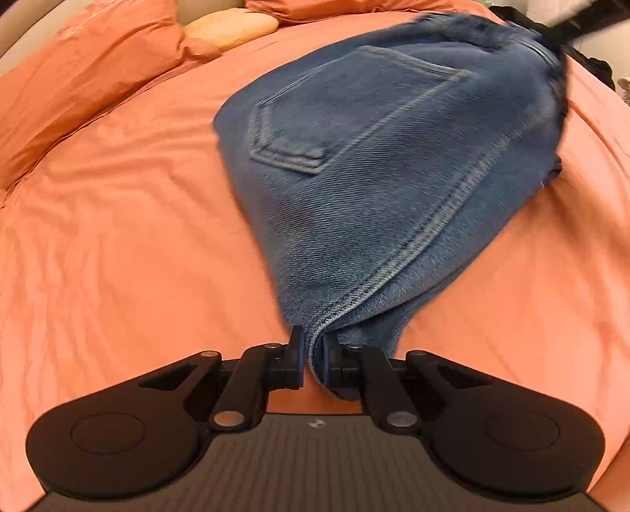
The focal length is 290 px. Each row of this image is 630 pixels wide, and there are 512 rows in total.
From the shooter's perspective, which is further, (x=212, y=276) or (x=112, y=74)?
(x=112, y=74)

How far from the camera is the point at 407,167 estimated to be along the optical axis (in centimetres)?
15.4

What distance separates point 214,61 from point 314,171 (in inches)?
19.31

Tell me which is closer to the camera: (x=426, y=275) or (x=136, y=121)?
(x=426, y=275)

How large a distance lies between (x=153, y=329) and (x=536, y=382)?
272mm

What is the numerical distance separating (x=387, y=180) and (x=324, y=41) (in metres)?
0.44

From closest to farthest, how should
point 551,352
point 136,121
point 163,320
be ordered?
1. point 551,352
2. point 163,320
3. point 136,121

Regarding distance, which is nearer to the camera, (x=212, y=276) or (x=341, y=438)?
(x=341, y=438)

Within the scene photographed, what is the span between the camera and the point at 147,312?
20.0cm

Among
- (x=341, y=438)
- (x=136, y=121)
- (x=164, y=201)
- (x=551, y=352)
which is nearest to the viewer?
(x=341, y=438)

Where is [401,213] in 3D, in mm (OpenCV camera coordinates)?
(47, -28, 149)

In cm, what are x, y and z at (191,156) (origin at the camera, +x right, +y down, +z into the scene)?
(-13.6, -12.1, 28.6)

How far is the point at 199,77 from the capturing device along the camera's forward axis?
41.2cm

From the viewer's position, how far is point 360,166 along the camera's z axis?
6.25 inches

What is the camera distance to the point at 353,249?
14.9 cm

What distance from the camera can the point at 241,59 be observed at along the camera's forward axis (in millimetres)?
425

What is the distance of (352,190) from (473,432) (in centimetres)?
13.4

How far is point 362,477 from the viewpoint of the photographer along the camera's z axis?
4.4 centimetres

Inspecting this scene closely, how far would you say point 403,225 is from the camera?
5.82 inches

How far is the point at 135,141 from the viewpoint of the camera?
333mm

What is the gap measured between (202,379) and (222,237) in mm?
161

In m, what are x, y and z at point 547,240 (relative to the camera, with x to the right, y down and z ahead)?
(0.185, -0.020, 0.175)

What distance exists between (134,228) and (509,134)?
32.7cm
